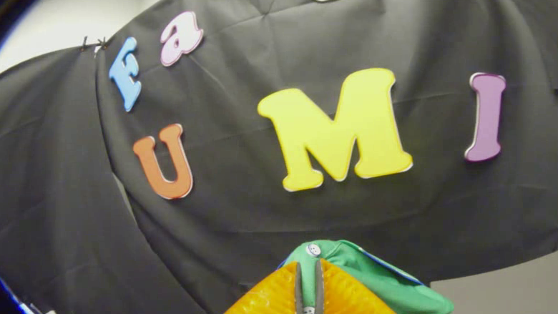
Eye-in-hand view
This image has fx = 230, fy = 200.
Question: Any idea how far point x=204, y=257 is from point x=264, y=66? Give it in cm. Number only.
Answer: 85.0

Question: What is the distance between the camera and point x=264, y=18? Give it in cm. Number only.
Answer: 51.1

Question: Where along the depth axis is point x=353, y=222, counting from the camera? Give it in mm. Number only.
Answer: 625

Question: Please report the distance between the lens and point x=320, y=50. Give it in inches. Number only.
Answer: 19.9

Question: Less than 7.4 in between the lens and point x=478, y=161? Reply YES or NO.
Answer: NO.

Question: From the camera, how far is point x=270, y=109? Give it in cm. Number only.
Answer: 59.0

